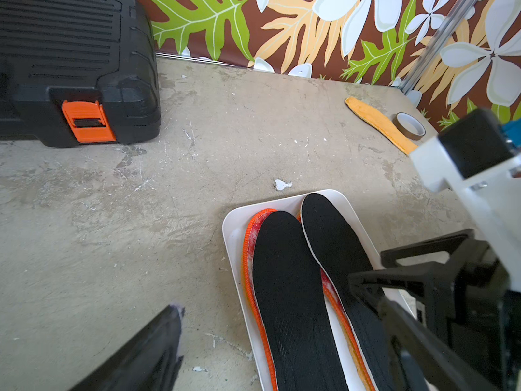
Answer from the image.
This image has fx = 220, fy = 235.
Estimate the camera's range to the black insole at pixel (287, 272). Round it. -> 25 cm
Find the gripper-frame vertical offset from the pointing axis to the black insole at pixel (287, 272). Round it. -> down: 10 cm
